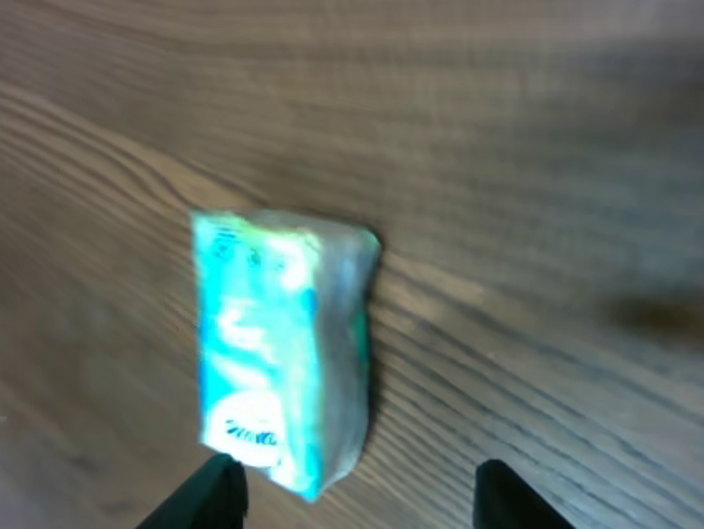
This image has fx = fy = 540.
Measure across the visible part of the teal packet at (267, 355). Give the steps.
Actual size ≈ 5.0 cm
Edges: (200, 355), (367, 355)
Apparent size = 367 - 200 = 167 px
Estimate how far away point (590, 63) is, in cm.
11.6
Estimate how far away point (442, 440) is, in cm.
15.1
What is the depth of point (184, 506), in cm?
7.2
